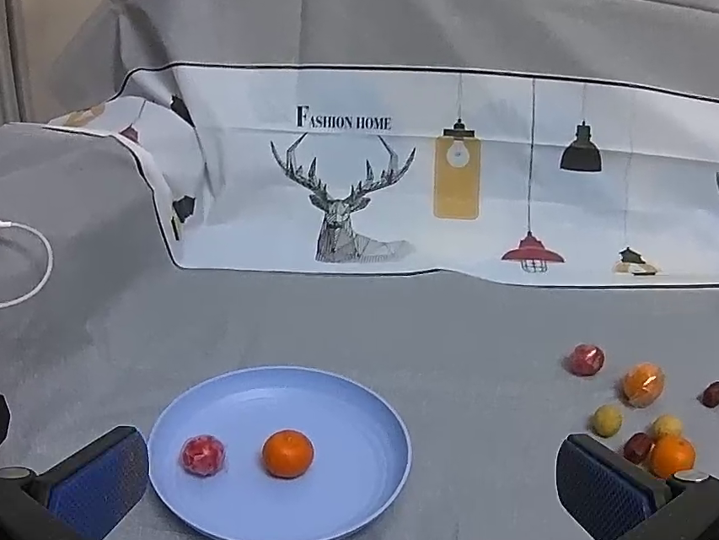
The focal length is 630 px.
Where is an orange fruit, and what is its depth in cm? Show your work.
Pixel: (286, 454)
Edge pixels: (261, 453), (313, 453)
Apparent span = 313 - 261 = 52 px
Physical span ≈ 3.8 cm
Depth = focal length * physical span / apparent span = 630 * 3.8 / 52 = 46.0 cm
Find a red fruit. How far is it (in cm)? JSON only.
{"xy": [201, 454], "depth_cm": 44.7}
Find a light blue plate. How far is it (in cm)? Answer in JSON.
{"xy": [361, 443], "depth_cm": 48.7}
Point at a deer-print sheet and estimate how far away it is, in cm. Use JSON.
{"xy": [520, 180], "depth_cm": 80.6}
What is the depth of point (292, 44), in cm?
80.4
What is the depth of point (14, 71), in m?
1.04
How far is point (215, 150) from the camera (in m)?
0.81
